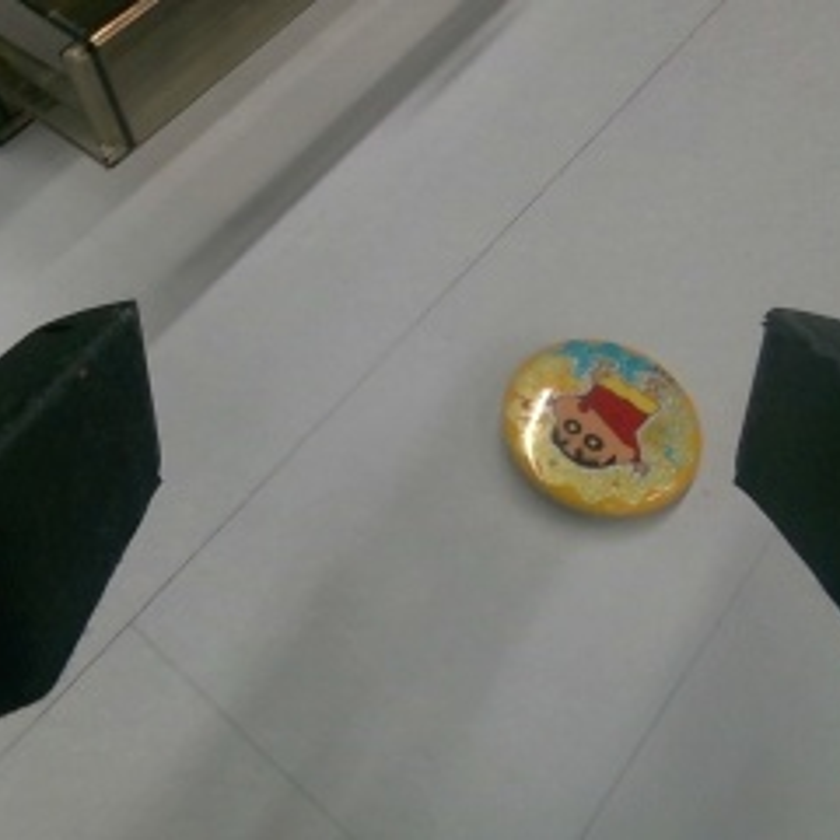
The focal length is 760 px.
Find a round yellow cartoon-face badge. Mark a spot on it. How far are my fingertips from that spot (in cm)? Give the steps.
Where the fingertips would meet: pixel (432, 387), depth ≈ 10.8 cm
Round yellow cartoon-face badge: pixel (596, 411), depth ≈ 16.6 cm
Ahead = object depth − fingertip depth = 16.6 − 10.8 = 5.8 cm
Right of the fingertips ≈ 3.8 cm
Down from the fingertips ≈ 0.3 cm
Distance = √(ahead² + right² + down²) = √(5.8² + 3.8² + 0.3²) = 6.9 cm
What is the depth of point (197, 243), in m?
0.197
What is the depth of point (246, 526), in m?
0.164
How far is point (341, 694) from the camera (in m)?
0.149
